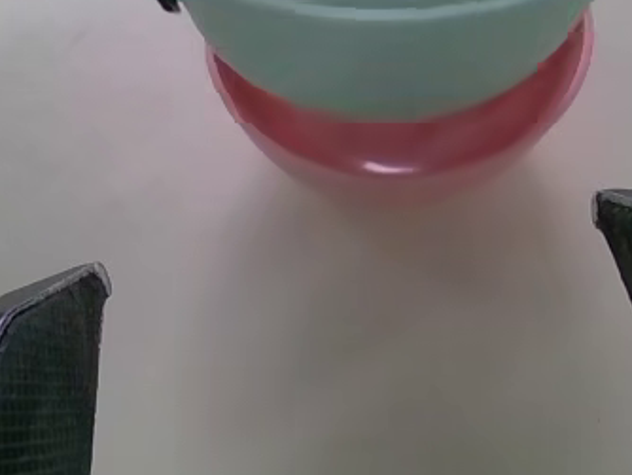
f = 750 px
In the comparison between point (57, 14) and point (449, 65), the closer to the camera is point (449, 65).
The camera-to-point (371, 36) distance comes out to 17.0 cm.
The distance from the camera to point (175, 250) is 25.3 cm.
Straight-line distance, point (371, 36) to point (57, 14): 19.6 cm.
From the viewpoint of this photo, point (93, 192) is 26.7 cm away.
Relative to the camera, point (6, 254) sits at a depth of 26.1 cm.
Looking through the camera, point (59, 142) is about 28.0 cm away.
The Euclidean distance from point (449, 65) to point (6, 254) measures 16.9 cm.
